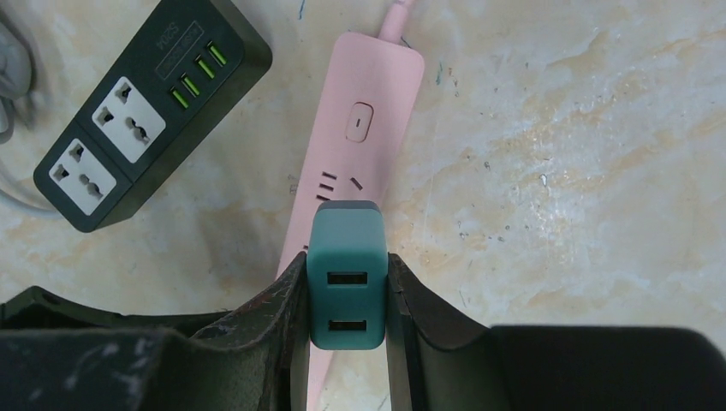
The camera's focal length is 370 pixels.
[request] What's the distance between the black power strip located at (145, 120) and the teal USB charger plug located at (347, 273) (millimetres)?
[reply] 151 mm
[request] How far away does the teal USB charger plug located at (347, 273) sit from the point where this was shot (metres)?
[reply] 0.117 m
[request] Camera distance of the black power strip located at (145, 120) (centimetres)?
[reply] 19.5 cm
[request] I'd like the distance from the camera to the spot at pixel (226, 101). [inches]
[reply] 8.0 in
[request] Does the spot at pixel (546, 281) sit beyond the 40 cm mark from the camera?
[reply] no
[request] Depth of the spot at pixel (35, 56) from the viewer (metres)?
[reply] 0.231 m
